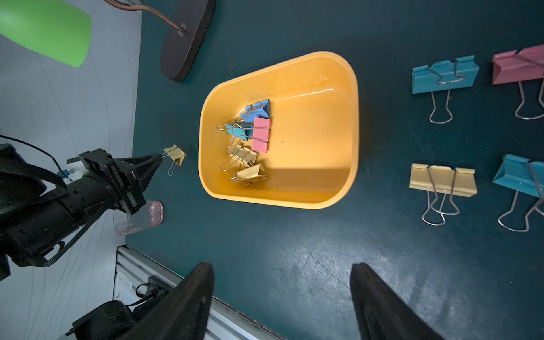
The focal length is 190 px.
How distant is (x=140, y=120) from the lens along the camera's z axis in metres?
0.567

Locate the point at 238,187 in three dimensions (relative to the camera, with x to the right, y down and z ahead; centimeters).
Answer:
(-6.4, 3.3, 31.9)

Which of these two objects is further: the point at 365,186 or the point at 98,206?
the point at 98,206

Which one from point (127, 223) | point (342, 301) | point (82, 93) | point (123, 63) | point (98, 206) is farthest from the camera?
point (123, 63)

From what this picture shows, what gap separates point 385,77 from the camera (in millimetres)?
238

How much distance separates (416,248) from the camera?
8.26 inches

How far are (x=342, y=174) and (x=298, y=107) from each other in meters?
0.117

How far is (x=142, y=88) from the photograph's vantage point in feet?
1.885

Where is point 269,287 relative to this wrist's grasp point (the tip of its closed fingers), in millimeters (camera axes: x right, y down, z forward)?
(-12, 128, 205)

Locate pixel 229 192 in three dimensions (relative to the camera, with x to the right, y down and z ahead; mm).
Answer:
(-72, 37, 287)

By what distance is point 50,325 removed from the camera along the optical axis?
48.1 cm

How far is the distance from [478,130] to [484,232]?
0.093 meters

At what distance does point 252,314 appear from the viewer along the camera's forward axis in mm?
313

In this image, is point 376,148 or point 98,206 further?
point 98,206

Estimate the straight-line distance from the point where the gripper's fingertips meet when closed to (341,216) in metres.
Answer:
0.180

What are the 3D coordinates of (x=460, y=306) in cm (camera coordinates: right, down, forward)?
(18.2, 13.0, 18.8)

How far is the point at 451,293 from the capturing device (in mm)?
192

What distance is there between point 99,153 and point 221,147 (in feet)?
0.581

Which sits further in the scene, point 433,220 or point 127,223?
point 127,223

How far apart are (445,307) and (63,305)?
81.4 cm

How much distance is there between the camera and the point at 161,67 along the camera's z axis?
0.481m

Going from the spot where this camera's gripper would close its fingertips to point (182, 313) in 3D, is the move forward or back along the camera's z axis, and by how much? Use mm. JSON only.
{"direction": "back", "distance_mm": 28}

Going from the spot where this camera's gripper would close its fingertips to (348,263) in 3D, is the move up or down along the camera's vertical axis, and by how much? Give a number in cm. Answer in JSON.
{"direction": "down", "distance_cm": 6.6}

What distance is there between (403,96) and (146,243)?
62.2 centimetres

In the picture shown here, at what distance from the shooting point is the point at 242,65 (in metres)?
0.367

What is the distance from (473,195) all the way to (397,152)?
7.7 cm

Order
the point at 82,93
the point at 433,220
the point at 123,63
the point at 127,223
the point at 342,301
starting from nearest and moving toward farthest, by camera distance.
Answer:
1. the point at 433,220
2. the point at 342,301
3. the point at 127,223
4. the point at 82,93
5. the point at 123,63
